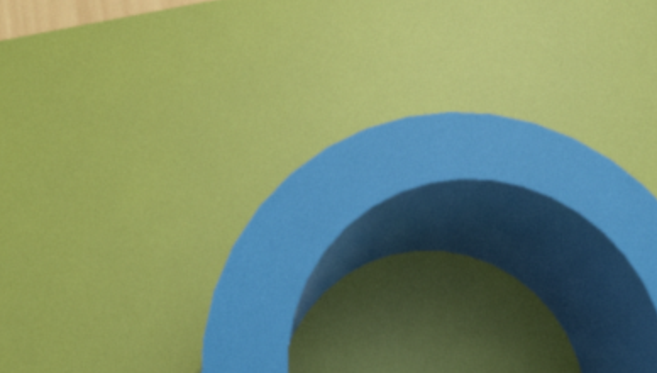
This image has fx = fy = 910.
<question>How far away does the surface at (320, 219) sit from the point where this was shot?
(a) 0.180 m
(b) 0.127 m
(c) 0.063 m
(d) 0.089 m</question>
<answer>(a)</answer>
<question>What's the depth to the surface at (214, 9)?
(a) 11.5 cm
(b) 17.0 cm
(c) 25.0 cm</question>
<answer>(c)</answer>
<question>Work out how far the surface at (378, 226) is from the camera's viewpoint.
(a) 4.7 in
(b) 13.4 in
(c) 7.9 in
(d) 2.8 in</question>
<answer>(c)</answer>
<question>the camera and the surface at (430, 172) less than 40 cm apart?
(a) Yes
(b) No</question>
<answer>(a)</answer>
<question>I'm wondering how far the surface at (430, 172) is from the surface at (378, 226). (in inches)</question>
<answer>0.8 in</answer>
